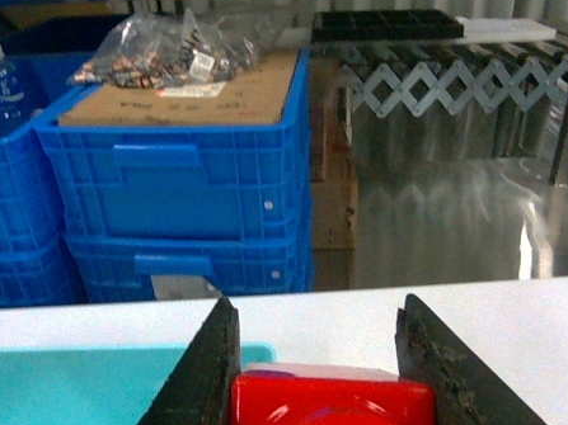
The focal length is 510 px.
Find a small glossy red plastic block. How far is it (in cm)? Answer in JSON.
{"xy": [304, 421], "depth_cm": 7.0}
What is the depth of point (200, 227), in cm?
65.7
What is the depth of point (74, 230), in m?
0.68
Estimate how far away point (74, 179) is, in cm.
64.0
